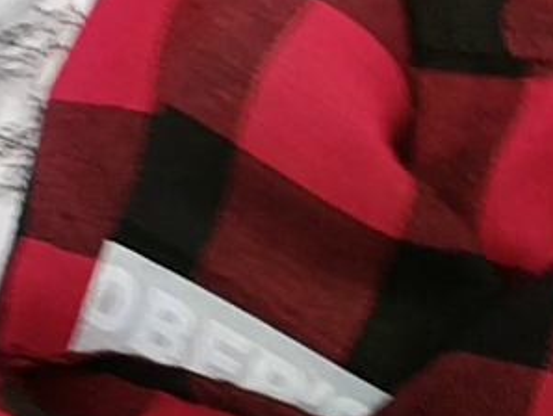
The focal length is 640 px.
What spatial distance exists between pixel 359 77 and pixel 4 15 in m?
0.149

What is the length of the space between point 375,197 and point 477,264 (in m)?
0.024

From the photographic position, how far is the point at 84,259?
0.505 feet

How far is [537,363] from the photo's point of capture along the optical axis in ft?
0.359

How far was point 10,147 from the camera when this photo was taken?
0.190 m

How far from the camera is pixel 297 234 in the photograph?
13.3 cm

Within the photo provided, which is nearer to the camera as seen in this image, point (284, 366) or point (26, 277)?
point (284, 366)

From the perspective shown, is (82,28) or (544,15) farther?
(82,28)

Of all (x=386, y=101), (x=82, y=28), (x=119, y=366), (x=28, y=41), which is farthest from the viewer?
(x=28, y=41)

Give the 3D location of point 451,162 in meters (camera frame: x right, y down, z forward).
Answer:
(0.037, -0.010, 0.133)

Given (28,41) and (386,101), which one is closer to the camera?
(386,101)

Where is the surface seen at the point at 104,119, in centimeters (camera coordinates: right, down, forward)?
(-4.4, -2.3, 16.1)

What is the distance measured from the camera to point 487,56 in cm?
13.0

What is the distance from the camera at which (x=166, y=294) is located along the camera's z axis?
145 mm

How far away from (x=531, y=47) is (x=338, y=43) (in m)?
0.040

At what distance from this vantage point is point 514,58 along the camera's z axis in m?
0.126

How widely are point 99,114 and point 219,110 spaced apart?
4.4 cm

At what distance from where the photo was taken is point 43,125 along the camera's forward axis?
16.8cm

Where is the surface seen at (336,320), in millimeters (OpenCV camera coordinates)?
(13, 24, 133)

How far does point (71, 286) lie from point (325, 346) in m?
0.067

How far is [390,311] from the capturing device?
129 mm

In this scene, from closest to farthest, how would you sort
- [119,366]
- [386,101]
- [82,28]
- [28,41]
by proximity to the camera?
[386,101] → [119,366] → [82,28] → [28,41]

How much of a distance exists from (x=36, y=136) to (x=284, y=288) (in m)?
0.099
